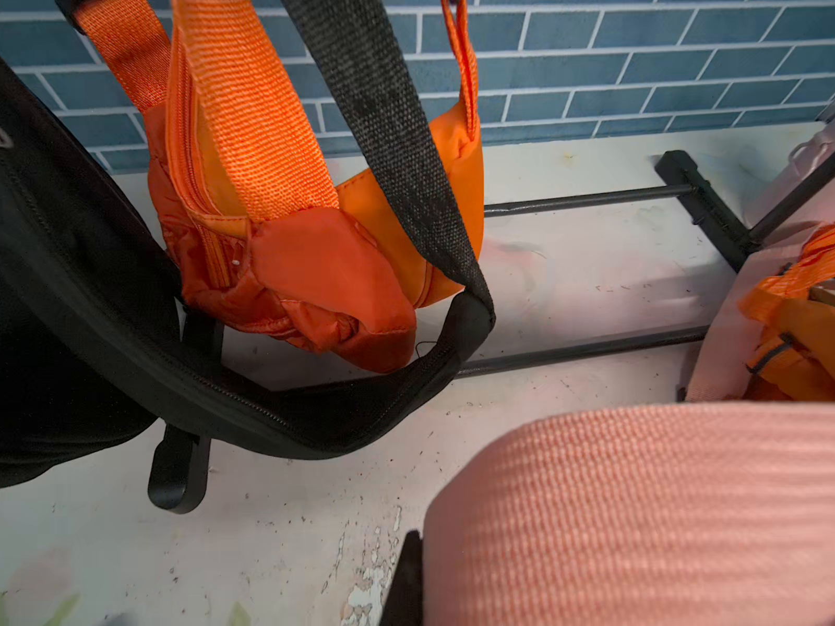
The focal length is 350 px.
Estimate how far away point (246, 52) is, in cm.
11.4
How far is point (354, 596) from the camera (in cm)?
23.6
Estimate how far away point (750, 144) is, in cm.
52.9
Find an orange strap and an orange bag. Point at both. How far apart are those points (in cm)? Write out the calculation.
Orange strap: at (123, 27), depth ≈ 19.4 cm
Orange bag: at (297, 257), depth ≈ 15.1 cm
Gap in the image plane ≈ 17.0 cm
Depth gap = 19.4 - 15.1 = 4.3 cm
Straight-line distance = sqrt(gap in the image plane^2 + depth gap^2) = sqrt(17.0^2 + 4.3^2) = 17.5 cm
